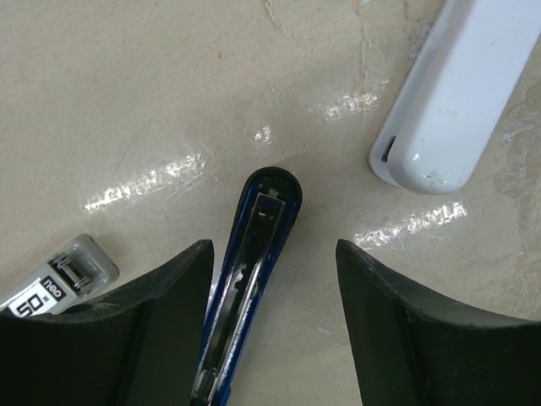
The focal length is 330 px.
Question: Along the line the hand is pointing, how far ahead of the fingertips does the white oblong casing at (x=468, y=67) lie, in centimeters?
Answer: That'd be 3.2 cm.

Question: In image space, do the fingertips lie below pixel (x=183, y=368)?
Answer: No.

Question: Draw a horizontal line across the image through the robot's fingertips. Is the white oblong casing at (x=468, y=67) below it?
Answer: No.

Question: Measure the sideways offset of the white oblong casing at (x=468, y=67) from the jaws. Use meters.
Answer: About 0.070 m right.

